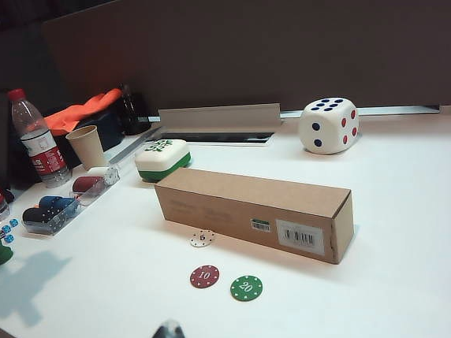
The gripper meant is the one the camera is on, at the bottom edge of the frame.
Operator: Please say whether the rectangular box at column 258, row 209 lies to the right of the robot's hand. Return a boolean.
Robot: True
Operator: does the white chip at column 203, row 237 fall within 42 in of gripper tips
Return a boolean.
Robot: True
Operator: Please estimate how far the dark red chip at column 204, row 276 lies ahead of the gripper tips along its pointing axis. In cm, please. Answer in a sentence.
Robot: Measured along the approach axis, the fingertips are short of the dark red chip at column 204, row 276 by 27.2 cm.
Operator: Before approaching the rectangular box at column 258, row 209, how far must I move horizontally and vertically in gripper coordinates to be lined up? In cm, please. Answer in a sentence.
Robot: To center the rectangular box at column 258, row 209 on the tool axis, the gripper moves 7.3 cm to the right and 18.2 cm down.
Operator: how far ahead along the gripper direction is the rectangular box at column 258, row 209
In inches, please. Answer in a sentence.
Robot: The approach-axis offset between the TCP and the rectangular box at column 258, row 209 is 12.4 in.
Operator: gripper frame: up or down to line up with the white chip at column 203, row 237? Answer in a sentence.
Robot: In the gripper's frame, pointing straight at the white chip at column 203, row 237 requires the gripper to move down.
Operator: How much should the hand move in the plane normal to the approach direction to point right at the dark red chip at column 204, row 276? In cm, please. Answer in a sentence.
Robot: To center the dark red chip at column 204, row 276 on the tool axis, the gripper moves 0.5 cm to the right and 25.7 cm down.
